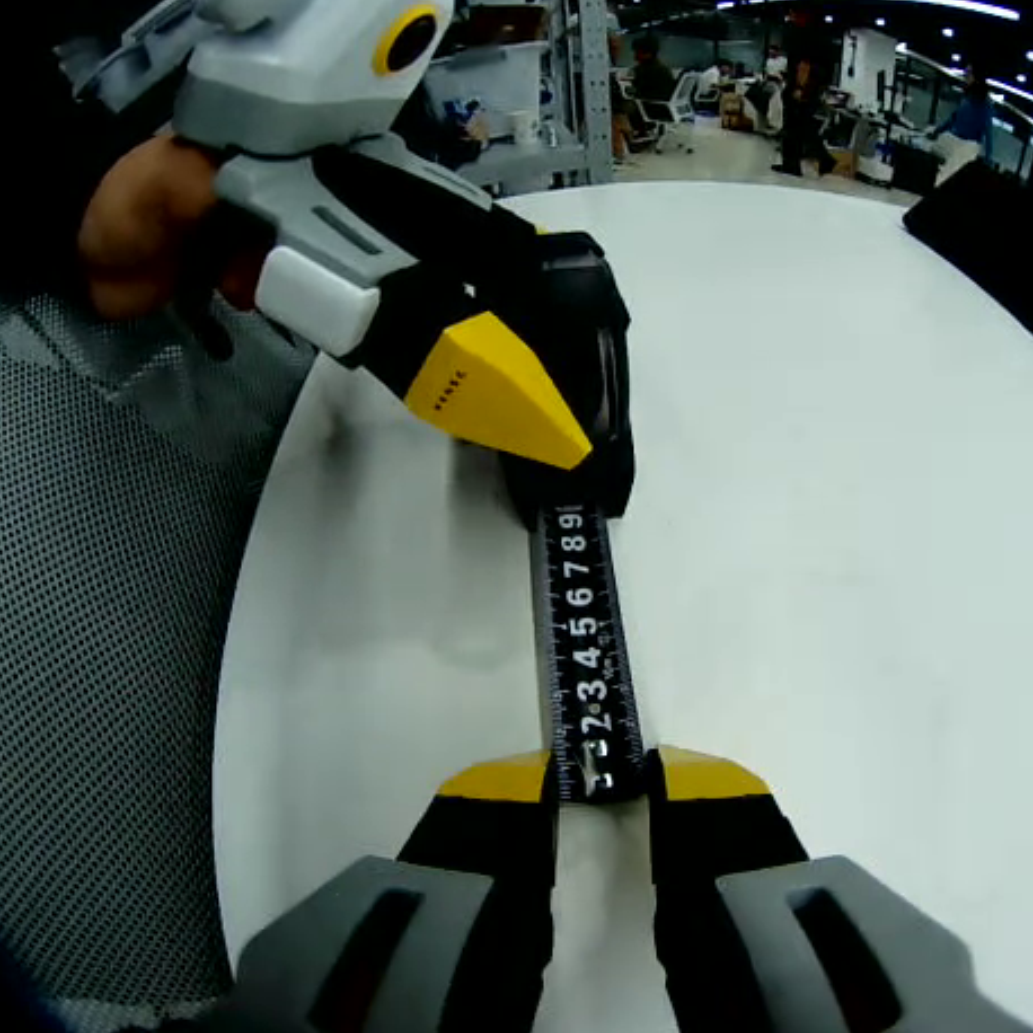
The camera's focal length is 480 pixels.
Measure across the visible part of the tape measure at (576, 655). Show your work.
Real size ≈ 2.3 cm
Edge pixels: (543, 661), (626, 647)
Size in the image = √((626 − 543)² + (661 − 647)²) = 84 px
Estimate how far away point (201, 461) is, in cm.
18.1
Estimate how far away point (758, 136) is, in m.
3.427
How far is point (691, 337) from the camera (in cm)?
23.6
